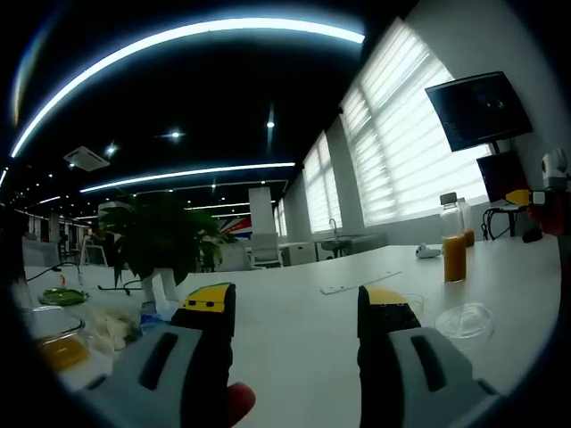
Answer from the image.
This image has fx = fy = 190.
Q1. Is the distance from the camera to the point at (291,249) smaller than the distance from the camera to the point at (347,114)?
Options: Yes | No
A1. No

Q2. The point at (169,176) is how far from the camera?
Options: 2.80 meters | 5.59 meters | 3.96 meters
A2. 3.96 meters

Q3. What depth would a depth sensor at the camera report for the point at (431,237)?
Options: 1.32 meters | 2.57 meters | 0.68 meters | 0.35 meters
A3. 1.32 meters

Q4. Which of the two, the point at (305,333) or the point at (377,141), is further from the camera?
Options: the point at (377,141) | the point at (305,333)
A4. the point at (377,141)

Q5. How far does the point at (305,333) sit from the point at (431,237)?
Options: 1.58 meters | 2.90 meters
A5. 1.58 meters

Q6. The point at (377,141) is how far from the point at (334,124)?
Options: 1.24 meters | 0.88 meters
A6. 1.24 meters

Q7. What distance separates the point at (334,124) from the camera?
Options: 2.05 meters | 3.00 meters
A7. 3.00 meters

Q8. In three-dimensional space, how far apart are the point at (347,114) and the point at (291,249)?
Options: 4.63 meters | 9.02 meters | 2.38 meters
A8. 2.38 meters

